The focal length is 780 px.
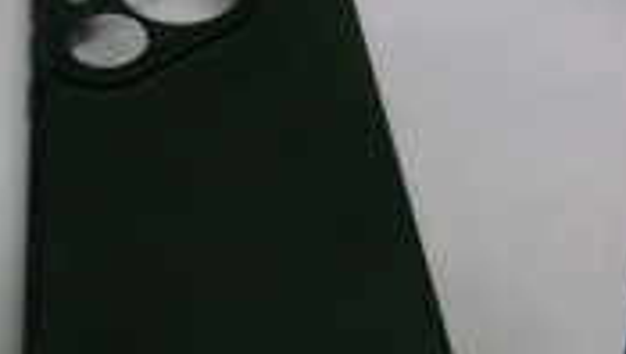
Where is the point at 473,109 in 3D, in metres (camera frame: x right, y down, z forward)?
(0.036, -0.016, 0.190)

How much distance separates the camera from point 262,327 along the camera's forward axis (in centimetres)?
13.9

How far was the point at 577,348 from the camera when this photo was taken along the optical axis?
0.159 metres

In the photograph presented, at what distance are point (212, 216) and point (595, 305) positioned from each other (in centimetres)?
7.8

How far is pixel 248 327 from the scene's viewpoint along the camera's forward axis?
139 millimetres

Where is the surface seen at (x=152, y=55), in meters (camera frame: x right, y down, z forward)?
(-0.036, -0.027, 0.170)

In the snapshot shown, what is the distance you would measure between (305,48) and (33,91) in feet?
0.201

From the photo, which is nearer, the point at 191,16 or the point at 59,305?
the point at 59,305

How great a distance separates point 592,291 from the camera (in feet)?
0.547

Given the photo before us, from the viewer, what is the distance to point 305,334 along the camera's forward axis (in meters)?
0.140

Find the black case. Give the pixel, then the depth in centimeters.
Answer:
[234,255], 14.7 centimeters

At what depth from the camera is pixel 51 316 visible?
0.133 metres

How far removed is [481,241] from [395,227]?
0.023m

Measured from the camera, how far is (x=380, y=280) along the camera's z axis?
0.149 meters

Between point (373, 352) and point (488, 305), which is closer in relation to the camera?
point (373, 352)

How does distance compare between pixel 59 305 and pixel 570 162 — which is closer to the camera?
pixel 59 305

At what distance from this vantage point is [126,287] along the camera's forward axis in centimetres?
13.9

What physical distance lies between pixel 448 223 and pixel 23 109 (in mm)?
97
